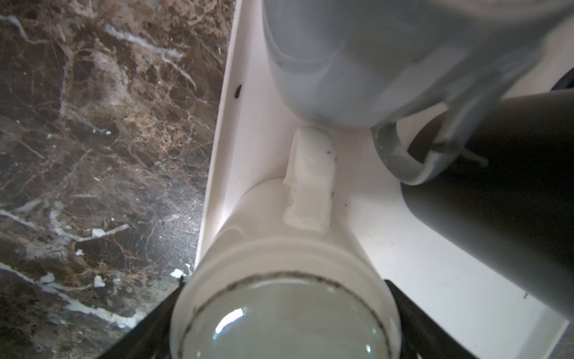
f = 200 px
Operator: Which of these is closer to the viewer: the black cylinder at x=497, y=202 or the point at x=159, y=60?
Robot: the black cylinder at x=497, y=202
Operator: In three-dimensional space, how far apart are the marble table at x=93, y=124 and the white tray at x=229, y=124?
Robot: 9.2 cm
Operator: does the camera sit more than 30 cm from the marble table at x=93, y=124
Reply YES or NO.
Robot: NO
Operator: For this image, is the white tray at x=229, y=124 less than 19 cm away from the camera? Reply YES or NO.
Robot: YES
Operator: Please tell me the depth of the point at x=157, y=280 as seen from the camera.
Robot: 15.5 cm
